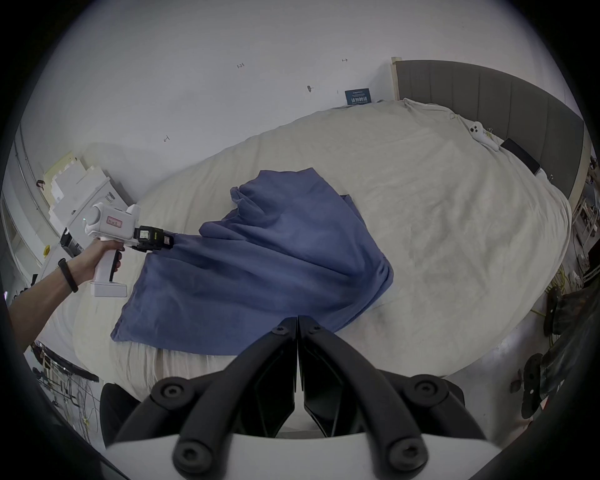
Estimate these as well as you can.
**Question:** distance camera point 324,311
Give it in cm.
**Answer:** about 18.9 cm

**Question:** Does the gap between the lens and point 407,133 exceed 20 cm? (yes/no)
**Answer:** yes

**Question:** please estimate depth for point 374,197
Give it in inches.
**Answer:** about 11.5 in

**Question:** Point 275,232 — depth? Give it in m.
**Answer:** about 0.258 m

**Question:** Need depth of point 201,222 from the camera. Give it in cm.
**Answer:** about 39.1 cm

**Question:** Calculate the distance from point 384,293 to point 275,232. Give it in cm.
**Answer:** about 16.9 cm

